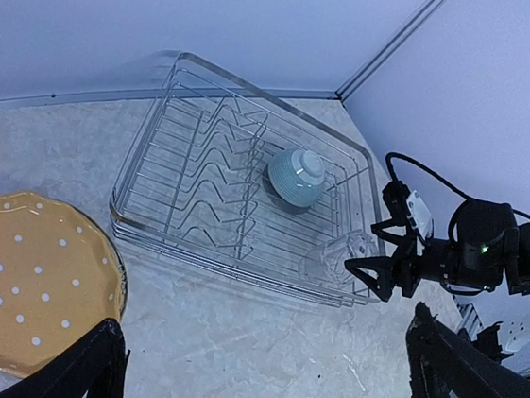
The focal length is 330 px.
sideways move to the orange dotted plate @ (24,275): left by 233 millimeters
fingertip distance (the rack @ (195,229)): 389 millimeters
fingertips to the orange dotted plate along approach axis: 128 millimeters
